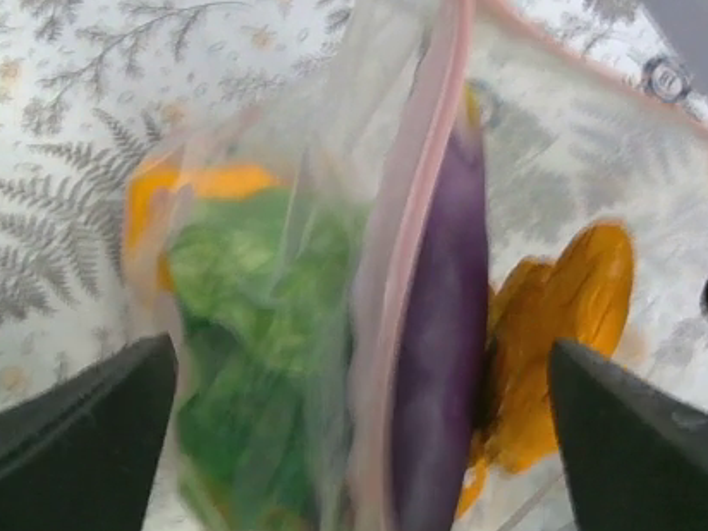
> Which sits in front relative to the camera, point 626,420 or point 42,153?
point 626,420
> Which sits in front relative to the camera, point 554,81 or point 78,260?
point 78,260
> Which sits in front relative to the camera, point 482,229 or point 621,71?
point 482,229
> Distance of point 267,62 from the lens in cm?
48 centimeters
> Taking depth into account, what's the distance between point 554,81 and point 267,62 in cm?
21 centimeters
